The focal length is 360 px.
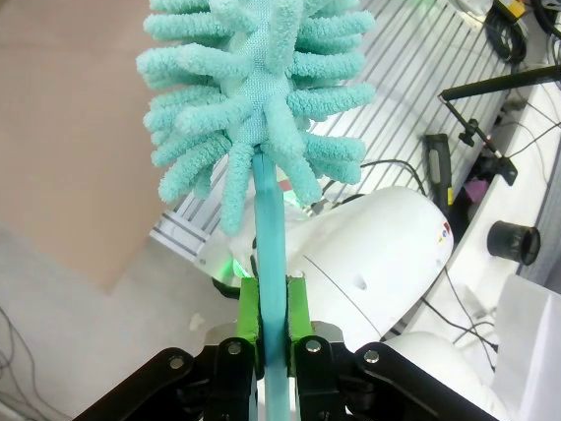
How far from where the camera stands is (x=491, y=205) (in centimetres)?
68.8

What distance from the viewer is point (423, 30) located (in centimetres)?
70.2

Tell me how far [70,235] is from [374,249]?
1.318 ft

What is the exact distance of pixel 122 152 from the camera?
448mm

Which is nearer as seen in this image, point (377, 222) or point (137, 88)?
point (377, 222)

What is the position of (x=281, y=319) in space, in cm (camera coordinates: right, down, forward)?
(0.1, 3.8, 12.2)

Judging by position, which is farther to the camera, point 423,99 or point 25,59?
point 423,99

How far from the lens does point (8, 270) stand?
3.854 ft

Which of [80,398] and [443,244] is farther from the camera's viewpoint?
[80,398]

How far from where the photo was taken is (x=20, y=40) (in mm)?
377

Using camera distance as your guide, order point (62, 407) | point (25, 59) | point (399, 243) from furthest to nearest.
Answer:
point (62, 407), point (25, 59), point (399, 243)

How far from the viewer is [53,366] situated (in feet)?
4.155

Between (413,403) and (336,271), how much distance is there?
0.215 m

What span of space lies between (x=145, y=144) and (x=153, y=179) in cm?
5.0

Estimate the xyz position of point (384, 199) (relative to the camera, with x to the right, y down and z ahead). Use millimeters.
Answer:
(95, -10, 316)

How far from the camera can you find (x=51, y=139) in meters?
0.416

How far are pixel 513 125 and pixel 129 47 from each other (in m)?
0.808

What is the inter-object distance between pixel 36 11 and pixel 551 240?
3.891 ft

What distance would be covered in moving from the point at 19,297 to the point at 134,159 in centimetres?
125.8

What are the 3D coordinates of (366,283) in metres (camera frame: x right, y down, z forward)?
(0.072, 0.061, 0.288)

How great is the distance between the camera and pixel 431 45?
71.2 cm

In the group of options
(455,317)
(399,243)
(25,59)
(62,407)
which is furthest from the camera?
(62,407)

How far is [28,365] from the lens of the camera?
1.232 metres
